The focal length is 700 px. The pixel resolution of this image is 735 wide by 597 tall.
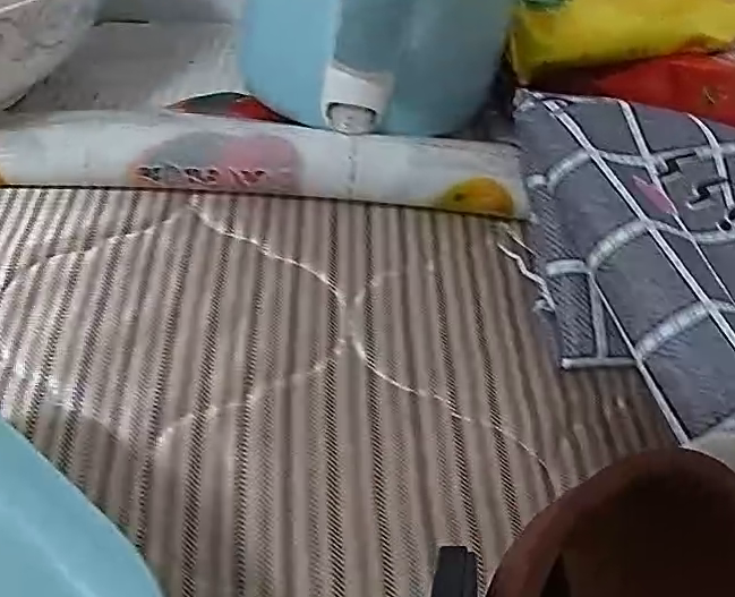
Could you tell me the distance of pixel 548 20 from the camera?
1.207 ft

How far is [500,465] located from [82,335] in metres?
0.169

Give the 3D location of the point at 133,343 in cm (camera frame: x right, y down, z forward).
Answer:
(-9.1, 1.5, 26.0)

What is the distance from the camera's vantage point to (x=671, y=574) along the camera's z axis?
116mm

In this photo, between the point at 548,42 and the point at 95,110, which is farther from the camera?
the point at 548,42

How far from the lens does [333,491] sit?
0.231 metres

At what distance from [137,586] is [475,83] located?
0.961 feet

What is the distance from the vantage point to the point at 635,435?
0.869 ft

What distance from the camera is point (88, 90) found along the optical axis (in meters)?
0.373

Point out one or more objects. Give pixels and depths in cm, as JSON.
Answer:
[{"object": "striped bedding", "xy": [280, 329], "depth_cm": 27.5}]

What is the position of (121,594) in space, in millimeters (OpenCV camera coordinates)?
(-68, 74, 164)

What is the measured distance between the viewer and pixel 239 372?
0.258 meters

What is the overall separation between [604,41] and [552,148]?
0.409 feet

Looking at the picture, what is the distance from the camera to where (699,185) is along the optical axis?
302mm

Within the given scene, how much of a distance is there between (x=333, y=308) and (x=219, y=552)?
4.51 inches

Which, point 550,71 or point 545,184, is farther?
point 550,71

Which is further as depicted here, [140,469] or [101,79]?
[101,79]

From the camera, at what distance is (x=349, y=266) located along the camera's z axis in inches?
12.01
